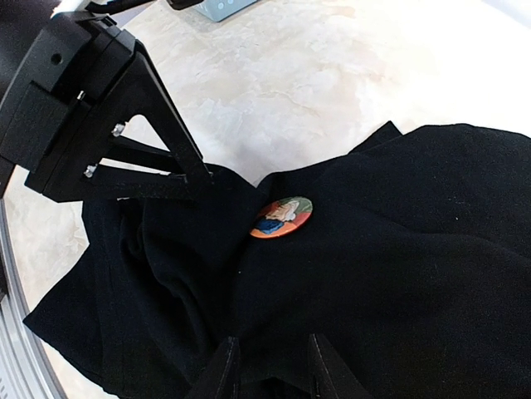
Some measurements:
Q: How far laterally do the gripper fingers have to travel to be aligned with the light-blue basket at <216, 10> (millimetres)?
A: left by 63
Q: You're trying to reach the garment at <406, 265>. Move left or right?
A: right
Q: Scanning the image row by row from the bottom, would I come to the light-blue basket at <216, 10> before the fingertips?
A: no
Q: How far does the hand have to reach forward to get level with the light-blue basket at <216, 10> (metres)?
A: 0.308
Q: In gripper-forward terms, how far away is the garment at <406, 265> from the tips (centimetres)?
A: 5.1
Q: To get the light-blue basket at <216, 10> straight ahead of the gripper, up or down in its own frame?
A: up
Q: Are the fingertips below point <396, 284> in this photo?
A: yes
